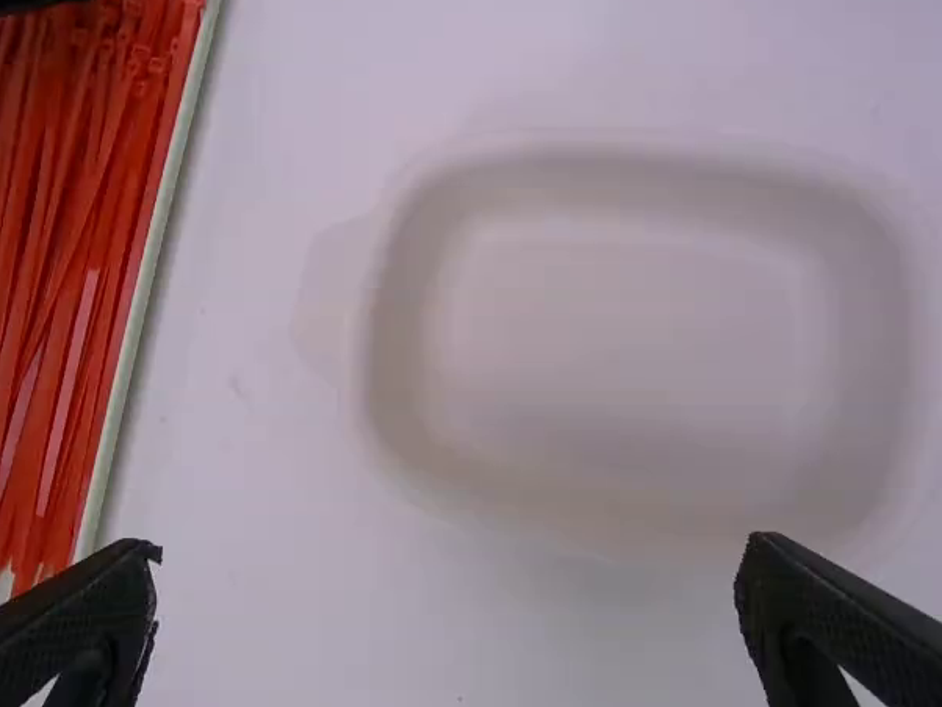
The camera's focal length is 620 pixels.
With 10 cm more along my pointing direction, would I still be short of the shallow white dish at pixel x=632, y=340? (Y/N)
Y
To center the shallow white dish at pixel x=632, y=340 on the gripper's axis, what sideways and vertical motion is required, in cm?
7.3 to the right, 3.2 down
